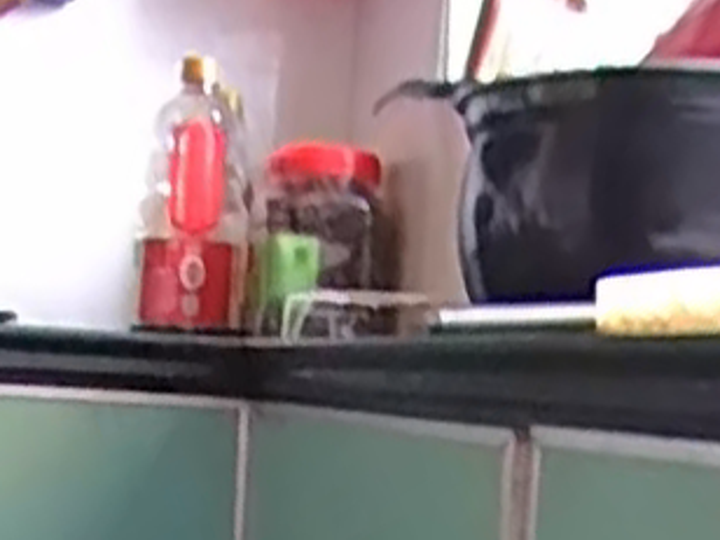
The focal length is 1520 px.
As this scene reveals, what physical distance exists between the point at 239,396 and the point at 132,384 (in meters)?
0.071

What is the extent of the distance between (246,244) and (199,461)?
320 mm

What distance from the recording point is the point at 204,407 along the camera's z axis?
992mm

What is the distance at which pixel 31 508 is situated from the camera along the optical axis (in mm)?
1007

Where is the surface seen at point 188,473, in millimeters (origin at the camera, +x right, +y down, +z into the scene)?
(-116, 137, 1016)

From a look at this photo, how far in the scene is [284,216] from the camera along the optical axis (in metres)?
1.265

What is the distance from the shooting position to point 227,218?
4.265 feet

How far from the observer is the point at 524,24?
1285 millimetres

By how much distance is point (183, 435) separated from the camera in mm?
1004

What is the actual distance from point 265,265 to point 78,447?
33.5 cm

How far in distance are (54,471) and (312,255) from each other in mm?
360

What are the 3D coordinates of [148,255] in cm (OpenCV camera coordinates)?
(-18.9, -1.3, 135.3)

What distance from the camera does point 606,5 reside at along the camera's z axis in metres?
1.306

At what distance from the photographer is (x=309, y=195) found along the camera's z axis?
126.1cm

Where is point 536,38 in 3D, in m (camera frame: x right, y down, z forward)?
(0.143, -0.189, 1.294)

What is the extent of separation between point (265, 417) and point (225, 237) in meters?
0.327

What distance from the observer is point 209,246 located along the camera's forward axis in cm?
129.7
